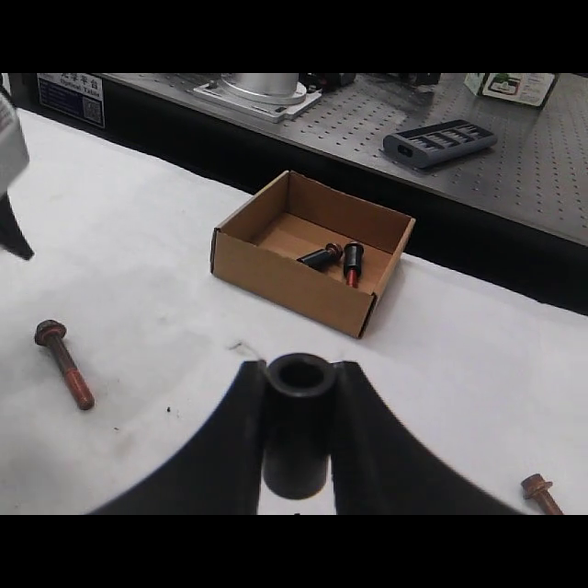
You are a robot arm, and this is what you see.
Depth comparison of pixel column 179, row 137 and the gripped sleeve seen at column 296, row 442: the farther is pixel column 179, row 137.
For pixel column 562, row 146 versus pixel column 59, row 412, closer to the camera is pixel column 59, row 412.
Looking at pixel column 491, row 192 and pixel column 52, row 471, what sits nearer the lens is pixel column 52, row 471.
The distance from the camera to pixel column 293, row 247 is 0.473 m.
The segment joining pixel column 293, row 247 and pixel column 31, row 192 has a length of 0.278 m.
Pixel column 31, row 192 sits 0.467 m from the camera.
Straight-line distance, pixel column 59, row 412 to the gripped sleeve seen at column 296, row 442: 0.236 m.
